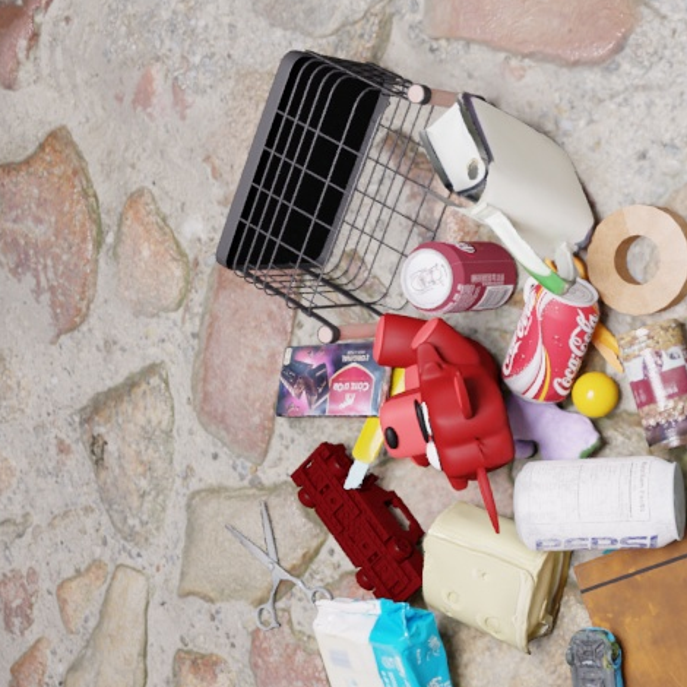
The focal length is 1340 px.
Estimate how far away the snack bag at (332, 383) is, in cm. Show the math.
Endpoints: (279, 381), (390, 380)
Physical size ≈ 10.9 cm
Size in pixels = √((390 − 279)² + (381 − 380)²) = 111 px
Depth = focal length × physical size ÷ size in pixels = 1340 × 10.9 ÷ 111 = 131.6 cm
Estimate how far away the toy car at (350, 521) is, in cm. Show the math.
Endpoints: (316, 448), (416, 592)
Physical size ≈ 17.2 cm
Size in pixels = √((416 − 316)² + (592 − 448)²) = 175 px
Depth = focal length × physical size ÷ size in pixels = 1340 × 17.2 ÷ 175 = 131.7 cm
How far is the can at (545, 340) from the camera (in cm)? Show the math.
Endpoints: (575, 279), (540, 401)
Physical size ≈ 11.2 cm
Size in pixels = √((575 − 540)² + (401 − 279)²) = 127 px
Depth = focal length × physical size ÷ size in pixels = 1340 × 11.2 ÷ 127 = 118.2 cm
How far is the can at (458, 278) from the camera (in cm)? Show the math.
Endpoints: (398, 278), (517, 278)
Physical size ≈ 10.6 cm
Size in pixels = 517 − 398 = 119 px
Depth = focal length × physical size ÷ size in pixels = 1340 × 10.6 ÷ 119 = 119.4 cm
